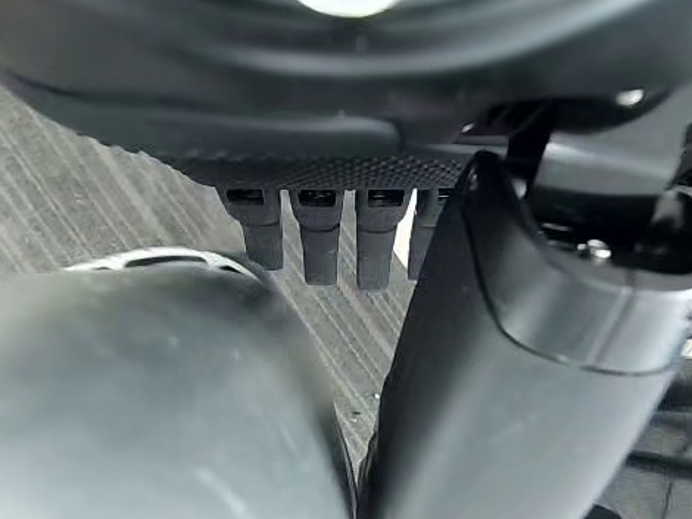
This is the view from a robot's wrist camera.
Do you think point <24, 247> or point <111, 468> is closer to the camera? point <111, 468>
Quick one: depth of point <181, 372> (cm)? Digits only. 8.1
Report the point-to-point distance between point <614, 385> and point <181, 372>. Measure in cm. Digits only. 6.9
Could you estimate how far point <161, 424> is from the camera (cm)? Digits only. 7.2
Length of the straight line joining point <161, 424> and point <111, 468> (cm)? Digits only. 0.9
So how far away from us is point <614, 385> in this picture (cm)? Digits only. 5.7
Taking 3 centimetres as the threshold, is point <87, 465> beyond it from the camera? yes
